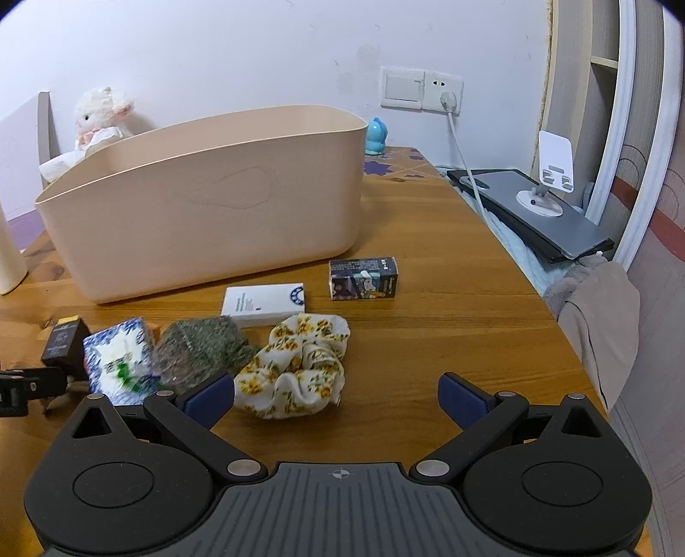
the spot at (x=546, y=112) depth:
506 millimeters.
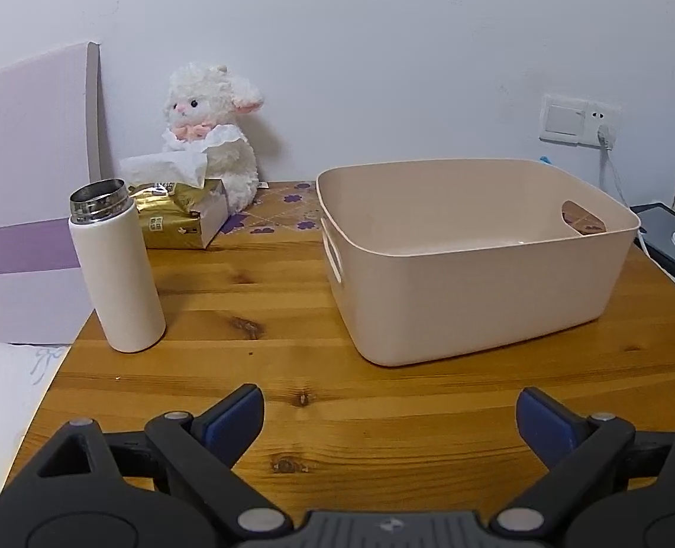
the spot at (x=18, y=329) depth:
702 millimeters.
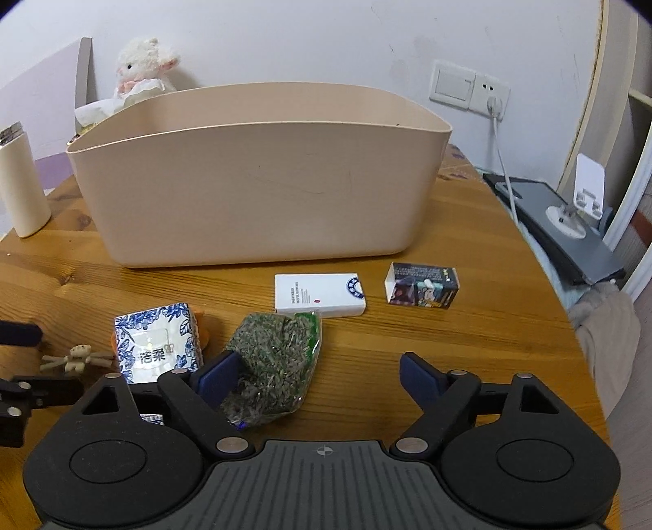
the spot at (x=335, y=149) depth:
161 millimeters.
